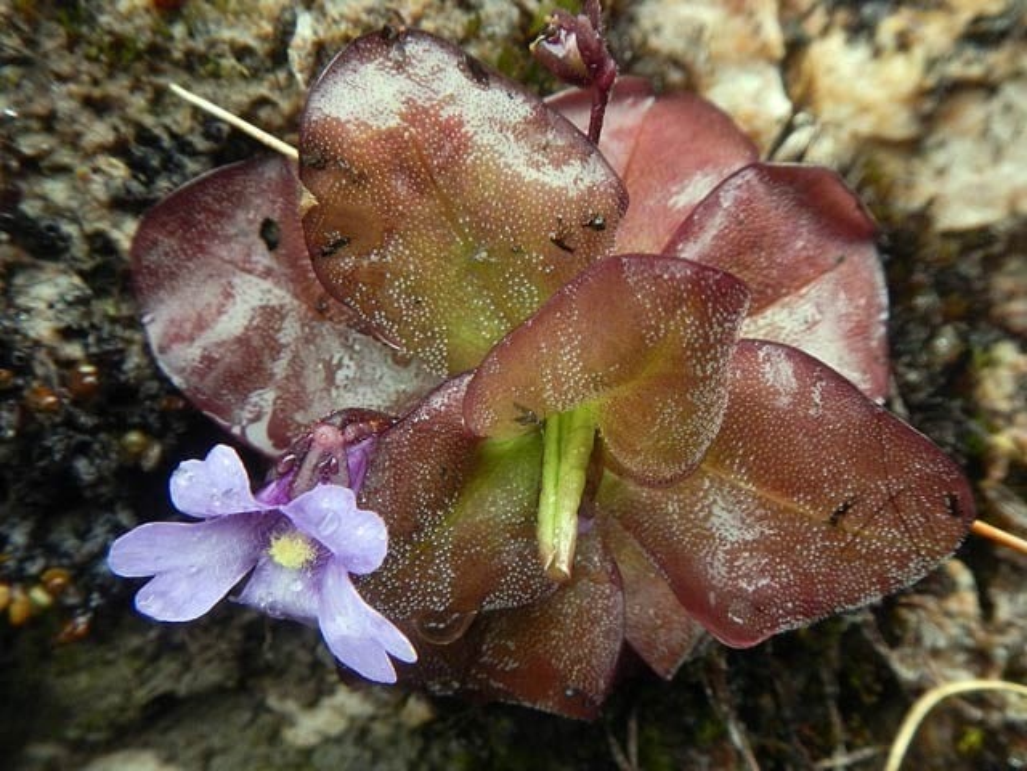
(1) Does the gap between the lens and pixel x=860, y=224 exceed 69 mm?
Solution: Yes
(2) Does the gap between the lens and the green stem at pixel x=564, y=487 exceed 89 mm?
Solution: Yes
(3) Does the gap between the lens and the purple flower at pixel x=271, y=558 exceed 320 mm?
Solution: No
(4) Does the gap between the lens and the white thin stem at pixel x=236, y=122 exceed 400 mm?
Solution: No
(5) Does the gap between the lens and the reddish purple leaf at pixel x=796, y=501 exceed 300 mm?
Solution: No
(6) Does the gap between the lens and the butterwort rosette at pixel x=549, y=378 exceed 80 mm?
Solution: Yes
